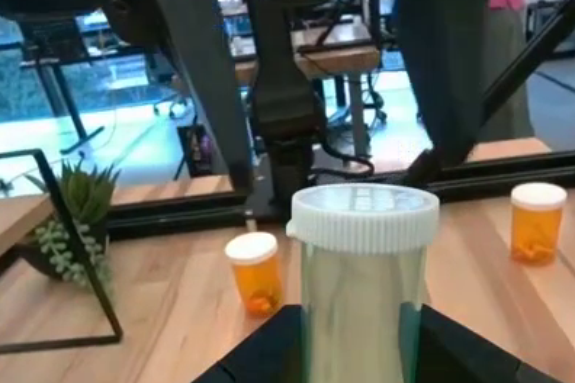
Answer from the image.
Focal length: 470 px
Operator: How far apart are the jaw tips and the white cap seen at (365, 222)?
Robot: I estimate 1.6 inches.
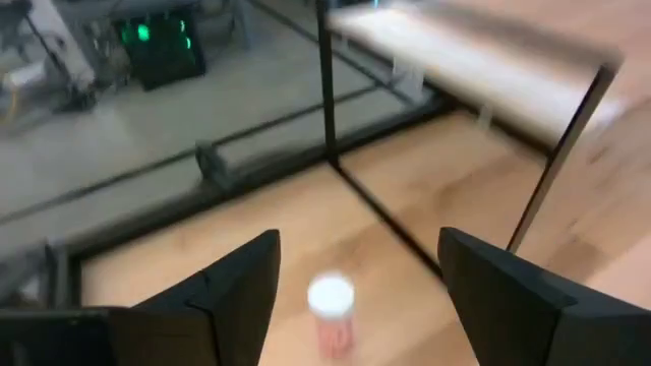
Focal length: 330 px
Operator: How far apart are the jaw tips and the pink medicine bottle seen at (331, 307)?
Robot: I estimate 3.2 inches.
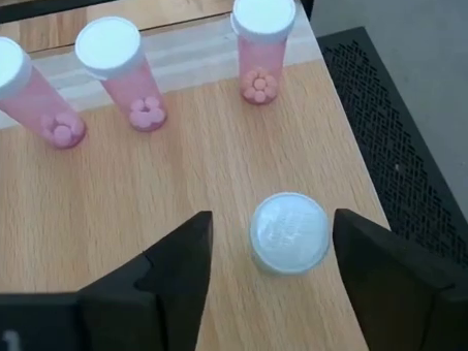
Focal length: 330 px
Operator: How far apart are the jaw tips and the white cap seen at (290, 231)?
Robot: I estimate 0.2 inches.
